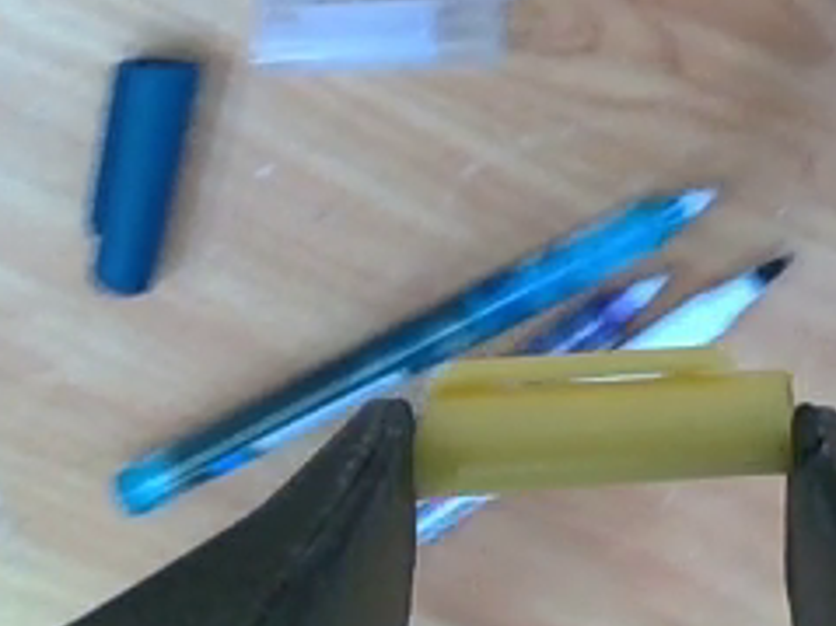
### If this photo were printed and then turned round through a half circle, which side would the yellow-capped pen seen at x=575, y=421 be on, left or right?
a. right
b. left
b

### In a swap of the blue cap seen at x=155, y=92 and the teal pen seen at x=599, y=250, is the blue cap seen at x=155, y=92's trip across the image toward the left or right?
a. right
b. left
a

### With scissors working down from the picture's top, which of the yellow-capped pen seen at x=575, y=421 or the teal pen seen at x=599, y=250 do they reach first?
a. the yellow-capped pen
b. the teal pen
b

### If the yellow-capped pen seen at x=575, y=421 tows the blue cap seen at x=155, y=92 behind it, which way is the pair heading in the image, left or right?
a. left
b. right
b

